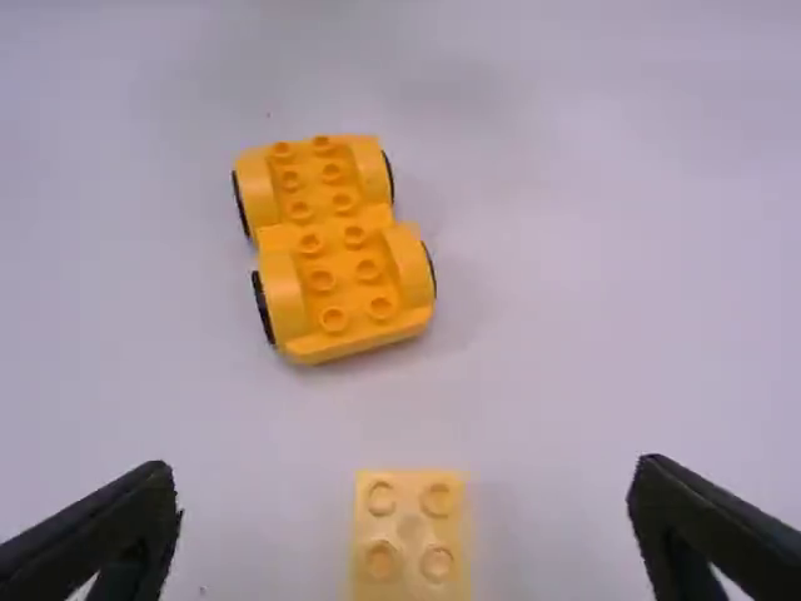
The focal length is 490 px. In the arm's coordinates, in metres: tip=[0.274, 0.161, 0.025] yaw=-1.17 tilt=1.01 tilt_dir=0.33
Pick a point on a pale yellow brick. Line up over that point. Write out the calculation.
Pale yellow brick: pixel (412, 535)
Where the gripper would land: (387, 524)
Offset right in the picture ~ 0.006 m
Offset up in the picture ~ -0.003 m
Picture right, in the arm's axes = (cos(yaw), sin(yaw)) = (cos(-1.17), sin(-1.17)) = (0.390, -0.921)
Picture up, in the arm's axes = (-sin(yaw), cos(yaw)) = (0.921, 0.390)
Move = offset right * picture right + offset up * picture up = 0.006 * (0.390, -0.921) + (-0.003) * (0.921, 0.390) = (0.000, -0.007) m
Target = tip + move = (0.274, 0.161) + (0.000, -0.007) = (0.274, 0.154) m
Length of the move = sqrt(0.000**2 + (-0.007)**2) = 0.007 m
Lined up already (within 0.02 m)? 0.007 < 0.02, so yes
